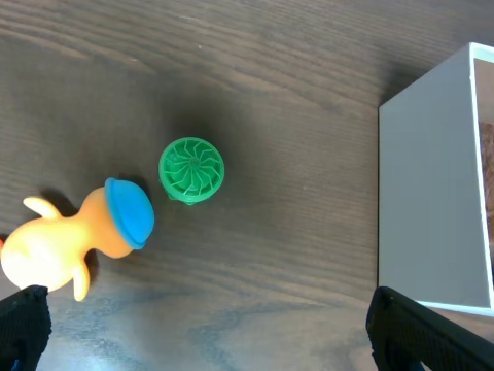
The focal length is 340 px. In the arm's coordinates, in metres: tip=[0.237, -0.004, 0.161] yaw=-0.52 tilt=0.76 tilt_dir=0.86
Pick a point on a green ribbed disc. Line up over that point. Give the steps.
Green ribbed disc: at (192, 170)
Where the gripper would land: (162, 291)
Offset right in the picture ≈ 0.019 m
Offset up in the picture ≈ 0.090 m
Picture right, in the arm's axes = (cos(yaw), sin(yaw)) = (cos(-0.52), sin(-0.52)) = (0.868, -0.497)
Picture up, in the arm's axes = (-sin(yaw), cos(yaw)) = (0.497, 0.868)
Move = offset right · picture right + offset up · picture up = 0.019 · (0.868, -0.497) + 0.090 · (0.497, 0.868) = (0.061, 0.069) m
Target = tip + move = (0.237, -0.004) + (0.061, 0.069) = (0.298, 0.065) m
Distance to move = √(0.061² + 0.069²) = 0.092 m
Lined up to begin with (within 0.02 m)? 0.092 ≥ 0.02, so no
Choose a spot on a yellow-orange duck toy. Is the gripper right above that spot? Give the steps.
Yellow-orange duck toy: at (73, 247)
Where the gripper would land: (162, 291)
Offset right in the picture ≈ -0.062 m
Offset up in the picture ≈ 0.028 m
Picture right, in the arm's axes = (cos(yaw), sin(yaw)) = (cos(-0.52), sin(-0.52)) = (0.868, -0.497)
Picture up, in the arm's axes = (-sin(yaw), cos(yaw)) = (0.497, 0.868)
Move = offset right · picture right + offset up · picture up = -0.062 · (0.868, -0.497) + 0.028 · (0.497, 0.868) = (-0.040, 0.055) m
Target = tip + move = (0.237, -0.004) + (-0.040, 0.055) = (0.197, 0.051) m
Distance to move = √((-0.040)² + 0.055²) = 0.068 m
Lined up (within 0.02 m)? 0.068 ≥ 0.02, so no
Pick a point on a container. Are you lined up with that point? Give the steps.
Container: at (428, 186)
Where the gripper would land: (162, 291)
Offset right in the picture ≈ 0.192 m
Offset up in the picture ≈ 0.078 m
Picture right, in the arm's axes = (cos(yaw), sin(yaw)) = (cos(-0.52), sin(-0.52)) = (0.868, -0.497)
Picture up, in the arm's axes = (-sin(yaw), cos(yaw)) = (0.497, 0.868)
Move = offset right · picture right + offset up · picture up = 0.192 · (0.868, -0.497) + 0.078 · (0.497, 0.868) = (0.205, -0.028) m
Target = tip + move = (0.237, -0.004) + (0.205, -0.028) = (0.442, -0.032) m
Distance to move = √(0.205² + (-0.028)²) = 0.207 m
Lined up (within 0.02 m)? 0.207 ≥ 0.02, so no
